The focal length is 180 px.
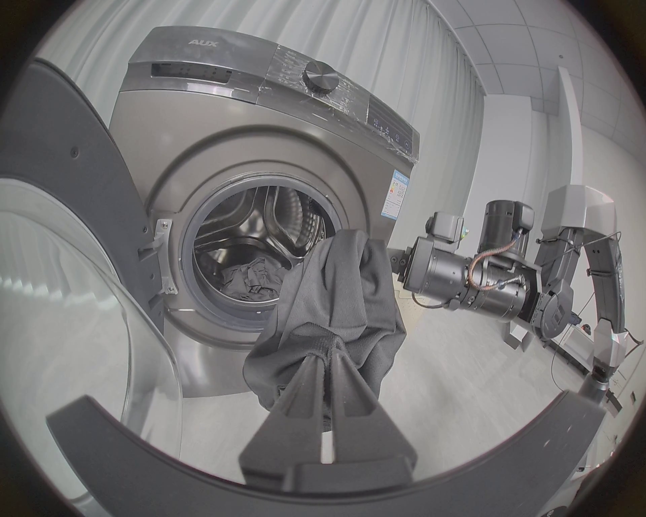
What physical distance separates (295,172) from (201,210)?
0.162 metres

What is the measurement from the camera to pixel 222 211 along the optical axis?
0.481 meters

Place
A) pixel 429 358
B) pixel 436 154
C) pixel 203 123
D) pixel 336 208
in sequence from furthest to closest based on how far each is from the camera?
pixel 436 154 → pixel 429 358 → pixel 336 208 → pixel 203 123

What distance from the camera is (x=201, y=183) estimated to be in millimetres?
214

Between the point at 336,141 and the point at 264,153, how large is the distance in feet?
0.413

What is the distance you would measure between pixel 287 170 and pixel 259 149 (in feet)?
0.188

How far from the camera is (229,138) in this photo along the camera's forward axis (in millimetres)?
204

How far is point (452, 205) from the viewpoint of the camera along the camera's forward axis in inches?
64.35

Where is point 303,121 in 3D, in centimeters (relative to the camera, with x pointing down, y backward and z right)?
(-21.4, -23.2, -3.0)

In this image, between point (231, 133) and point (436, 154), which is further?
point (436, 154)

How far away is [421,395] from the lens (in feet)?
1.839

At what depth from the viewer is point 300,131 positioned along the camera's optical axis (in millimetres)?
239

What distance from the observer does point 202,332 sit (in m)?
0.299

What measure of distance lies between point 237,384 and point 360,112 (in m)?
0.716

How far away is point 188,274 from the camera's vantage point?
0.250 metres

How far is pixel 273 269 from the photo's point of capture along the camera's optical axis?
51.8cm

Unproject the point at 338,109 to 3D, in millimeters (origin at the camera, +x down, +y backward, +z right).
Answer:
(-247, -238, 27)

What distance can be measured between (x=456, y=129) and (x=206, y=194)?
6.944 feet

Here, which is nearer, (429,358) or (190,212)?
(190,212)

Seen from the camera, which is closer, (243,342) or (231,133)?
(231,133)

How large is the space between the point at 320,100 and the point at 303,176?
13.0cm

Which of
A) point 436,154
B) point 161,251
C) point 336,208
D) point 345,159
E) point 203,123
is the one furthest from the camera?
point 436,154

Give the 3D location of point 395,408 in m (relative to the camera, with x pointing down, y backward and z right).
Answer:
(0.568, -0.498, 0.273)
